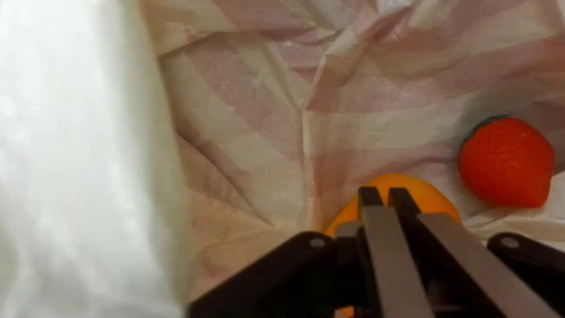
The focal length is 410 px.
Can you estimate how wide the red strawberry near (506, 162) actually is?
0.046 m.
